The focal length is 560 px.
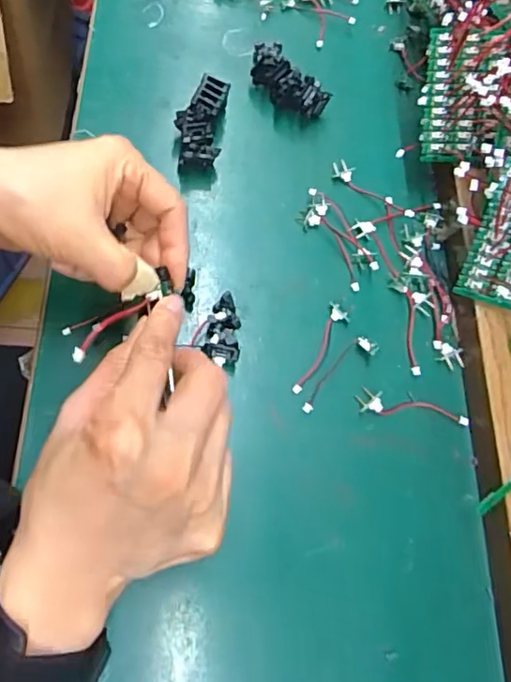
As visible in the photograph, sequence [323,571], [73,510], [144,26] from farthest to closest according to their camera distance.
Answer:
[144,26], [323,571], [73,510]

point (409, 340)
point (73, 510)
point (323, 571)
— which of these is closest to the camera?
point (73, 510)

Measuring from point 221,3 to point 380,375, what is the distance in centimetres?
31.6

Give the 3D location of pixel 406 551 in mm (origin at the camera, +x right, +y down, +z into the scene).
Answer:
(76, 105, 334)

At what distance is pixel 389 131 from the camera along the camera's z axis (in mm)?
402

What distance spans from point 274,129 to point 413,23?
6.30 inches

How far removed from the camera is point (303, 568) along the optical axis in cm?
32.0

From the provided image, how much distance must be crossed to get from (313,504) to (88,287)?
177 millimetres

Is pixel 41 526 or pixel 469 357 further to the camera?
pixel 469 357

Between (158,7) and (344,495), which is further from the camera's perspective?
(158,7)

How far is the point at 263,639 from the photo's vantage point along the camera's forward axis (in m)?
0.311

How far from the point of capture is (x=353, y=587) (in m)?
0.324

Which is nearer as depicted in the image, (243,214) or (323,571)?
(323,571)

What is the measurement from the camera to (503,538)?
0.338 metres

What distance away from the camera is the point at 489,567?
33.6 centimetres

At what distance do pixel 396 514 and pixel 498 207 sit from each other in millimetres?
176

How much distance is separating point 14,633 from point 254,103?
34.2 centimetres

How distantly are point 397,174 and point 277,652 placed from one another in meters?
0.292

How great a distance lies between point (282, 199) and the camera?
375mm

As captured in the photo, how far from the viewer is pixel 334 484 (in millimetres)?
335

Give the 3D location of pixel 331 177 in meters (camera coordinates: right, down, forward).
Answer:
(0.052, -0.115, 0.382)

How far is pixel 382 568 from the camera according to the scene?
329 mm

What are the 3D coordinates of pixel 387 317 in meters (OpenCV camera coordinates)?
(0.080, -0.018, 0.362)
